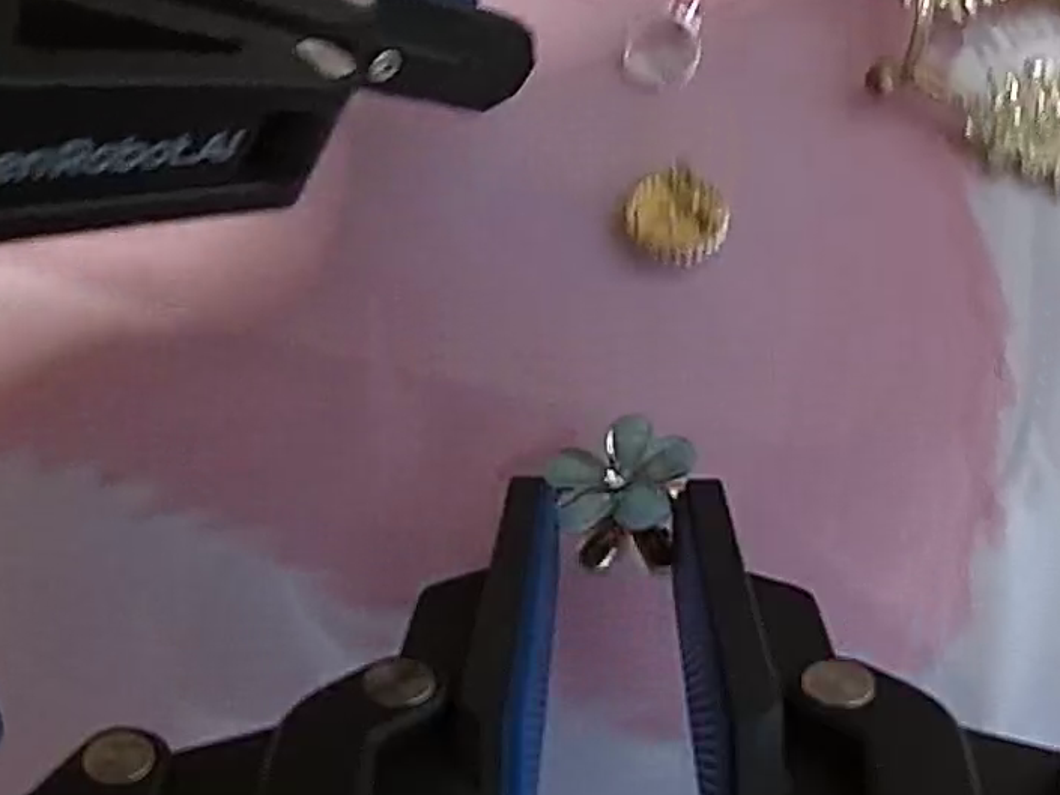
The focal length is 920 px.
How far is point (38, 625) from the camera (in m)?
0.140
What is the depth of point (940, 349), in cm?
15.7
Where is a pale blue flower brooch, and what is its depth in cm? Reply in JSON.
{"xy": [623, 487], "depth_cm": 12.5}
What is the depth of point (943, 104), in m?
0.183
